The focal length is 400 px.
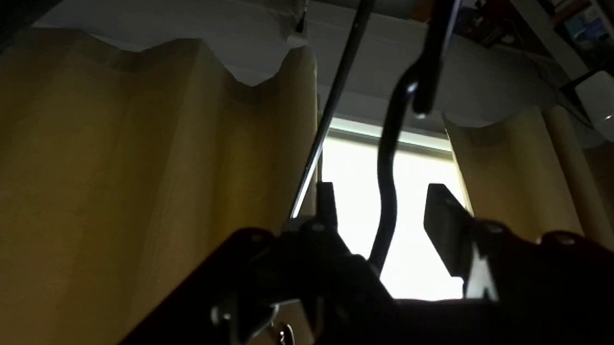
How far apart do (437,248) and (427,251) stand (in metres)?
1.013

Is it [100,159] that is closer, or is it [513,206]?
[100,159]

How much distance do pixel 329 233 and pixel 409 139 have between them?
1215 mm

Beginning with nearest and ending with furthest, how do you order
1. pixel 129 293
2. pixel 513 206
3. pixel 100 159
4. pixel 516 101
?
pixel 129 293 < pixel 100 159 < pixel 513 206 < pixel 516 101

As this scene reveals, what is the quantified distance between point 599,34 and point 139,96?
4.819 ft

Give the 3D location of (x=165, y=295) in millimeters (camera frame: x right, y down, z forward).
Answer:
(-219, 190, 629)

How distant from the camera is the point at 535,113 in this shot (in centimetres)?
117.4

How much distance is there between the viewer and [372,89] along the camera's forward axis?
1.411 metres

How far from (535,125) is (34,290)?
123.5 cm

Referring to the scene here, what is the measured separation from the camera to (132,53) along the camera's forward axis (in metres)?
1.034

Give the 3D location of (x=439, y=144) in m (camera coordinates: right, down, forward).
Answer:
(0.430, -0.091, 1.316)

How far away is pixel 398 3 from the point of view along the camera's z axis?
1.215m

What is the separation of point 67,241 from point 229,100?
47.5cm

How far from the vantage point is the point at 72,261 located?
2.220 ft

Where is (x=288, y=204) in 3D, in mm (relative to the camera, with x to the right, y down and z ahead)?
(-34, 60, 767)

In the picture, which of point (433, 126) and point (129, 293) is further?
point (433, 126)

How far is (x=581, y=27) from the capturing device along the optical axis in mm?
1395

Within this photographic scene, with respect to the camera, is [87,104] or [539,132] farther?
[539,132]

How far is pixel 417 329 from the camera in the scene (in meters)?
0.080

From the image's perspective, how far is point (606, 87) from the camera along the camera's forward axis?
4.008 ft

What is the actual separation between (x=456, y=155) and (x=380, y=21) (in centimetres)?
77.0

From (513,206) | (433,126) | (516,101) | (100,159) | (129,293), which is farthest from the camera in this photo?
(516,101)

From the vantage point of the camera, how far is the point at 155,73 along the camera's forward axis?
94.1 centimetres
